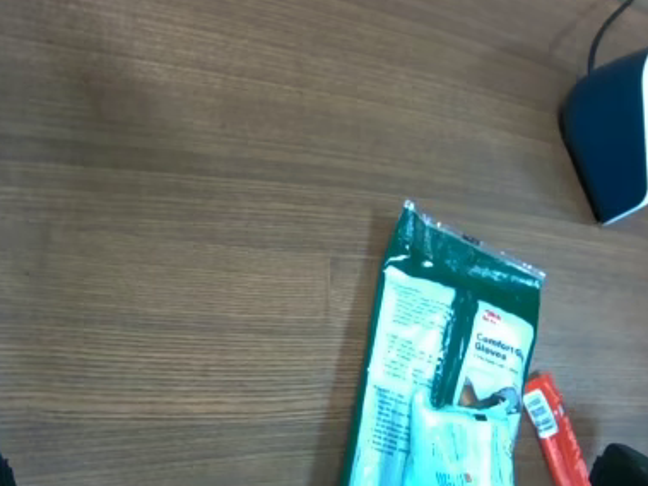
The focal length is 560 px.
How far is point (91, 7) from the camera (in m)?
0.313
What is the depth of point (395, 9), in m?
0.406
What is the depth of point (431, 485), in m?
0.316
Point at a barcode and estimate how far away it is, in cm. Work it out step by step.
Pixel: (536, 404)
Opposite edges: (529, 392), (551, 435)
Size in the image = sqrt((551 - 529)^2 + (435 - 392)^2) = 48 px
True size ≈ 3.4 cm
Depth = focal length * true size / size in the image = 560 * 3.4 / 48 = 39.7 cm
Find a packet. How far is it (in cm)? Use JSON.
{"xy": [457, 296], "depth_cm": 37.0}
